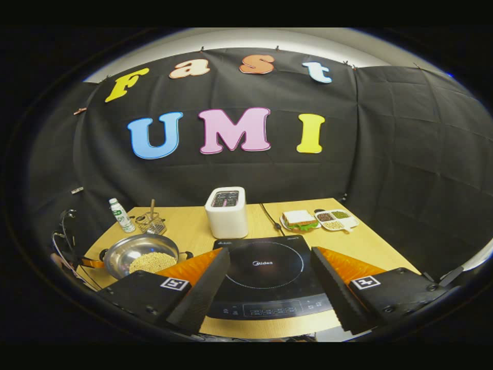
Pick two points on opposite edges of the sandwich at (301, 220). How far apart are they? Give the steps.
Actual size ≈ 12.0 cm
Endpoints: (284, 220), (317, 220)
Size in pixels = 317 - 284 = 33 px
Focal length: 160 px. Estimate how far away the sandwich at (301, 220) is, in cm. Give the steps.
Depth = focal length · actual size / size in pixels = 160 · 12.0 / 33 = 58.2 cm
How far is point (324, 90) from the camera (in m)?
0.611
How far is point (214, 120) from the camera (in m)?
0.599
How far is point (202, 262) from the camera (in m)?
0.107
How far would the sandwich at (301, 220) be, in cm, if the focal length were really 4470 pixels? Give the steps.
Depth = focal length · actual size / size in pixels = 4470 · 12.0 / 33 = 1625.5 cm
